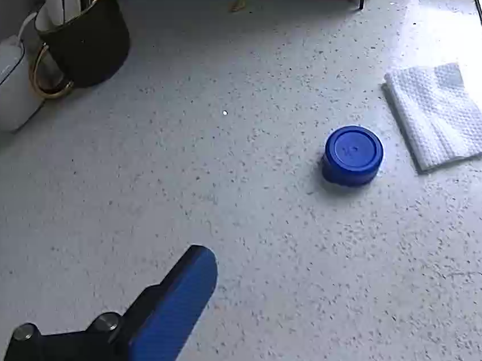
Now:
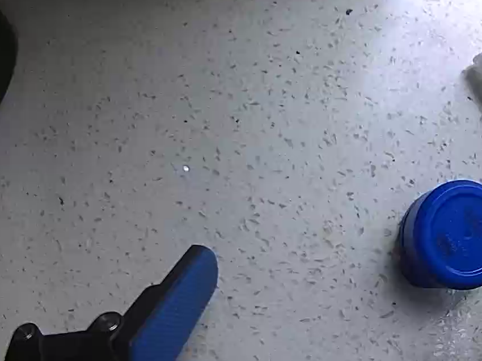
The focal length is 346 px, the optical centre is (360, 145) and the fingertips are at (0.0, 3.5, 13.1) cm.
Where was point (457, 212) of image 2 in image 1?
[350, 139]
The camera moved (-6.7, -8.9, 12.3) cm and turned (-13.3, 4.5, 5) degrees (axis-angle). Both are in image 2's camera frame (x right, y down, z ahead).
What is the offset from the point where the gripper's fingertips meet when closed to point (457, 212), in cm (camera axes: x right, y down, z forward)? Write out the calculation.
Match in image 1: (350, 139)
Lens distortion: small
Corrected for the turn = (350, 139) rotated by (13.3, -4.5, -5) degrees = (318, 59)
Parallax in y = 59 - 212 = -153 px
Pixels from centre = 59 - 145 = -86 px
Depth = (focal length * move down - pixels from centre * move ahead) / parallax = (346 * (-8.9) - (-86) * 12.3) / (-153) = (-3079.4 - (-1057.8)) / (-153) = -2021.6 / (-153) = 13.2 cm
Right of the camera ≈ 3.9 cm
Down from the camera ≈ 2.7 cm
From the fingertips = (right, down, depth) - fingertips = (3.9, 2.7, 13.2) - (0.0, 3.5, 13.1) = (3.9, -0.8, 0.1) cm
Would closing now pinch that exact spot? maybe
